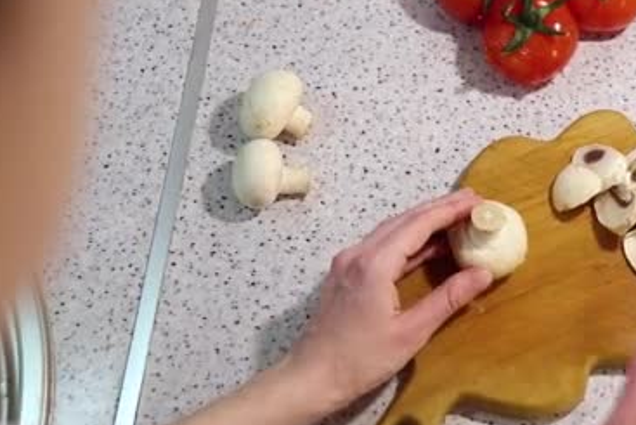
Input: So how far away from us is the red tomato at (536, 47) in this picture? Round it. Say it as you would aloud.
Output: One hundred eight centimetres.
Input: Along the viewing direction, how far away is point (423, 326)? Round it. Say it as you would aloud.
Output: Ninety-nine centimetres.
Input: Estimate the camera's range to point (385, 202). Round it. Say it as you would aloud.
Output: One hundred eight centimetres.
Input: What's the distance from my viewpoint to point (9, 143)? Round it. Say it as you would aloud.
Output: Sixty-one centimetres.
